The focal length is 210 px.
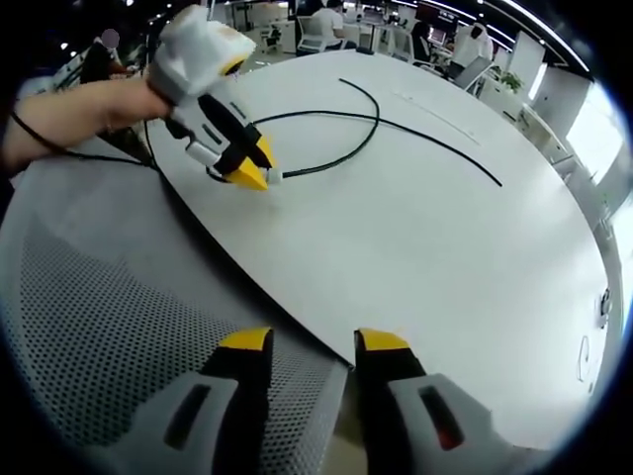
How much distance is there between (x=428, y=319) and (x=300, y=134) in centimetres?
34.0

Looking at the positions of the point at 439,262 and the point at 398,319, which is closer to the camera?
the point at 398,319

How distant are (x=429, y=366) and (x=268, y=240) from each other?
0.234m

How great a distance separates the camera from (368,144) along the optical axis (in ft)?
1.059

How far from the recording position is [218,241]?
0.235m

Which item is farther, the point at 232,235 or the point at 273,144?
the point at 273,144

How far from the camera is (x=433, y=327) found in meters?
0.194

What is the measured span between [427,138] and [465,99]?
589mm

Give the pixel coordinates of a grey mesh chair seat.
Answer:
(109, 327)

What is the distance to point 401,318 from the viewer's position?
20.0cm

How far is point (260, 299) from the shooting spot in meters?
0.216

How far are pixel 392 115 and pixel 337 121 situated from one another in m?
0.140

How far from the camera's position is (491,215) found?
272mm

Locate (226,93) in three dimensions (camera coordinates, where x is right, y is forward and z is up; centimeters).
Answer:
(-9.3, 16.2, 15.3)

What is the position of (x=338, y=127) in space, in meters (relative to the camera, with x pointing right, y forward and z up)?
(0.041, 0.344, 0.210)

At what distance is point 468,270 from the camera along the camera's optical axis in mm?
225

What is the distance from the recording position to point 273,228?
0.244m
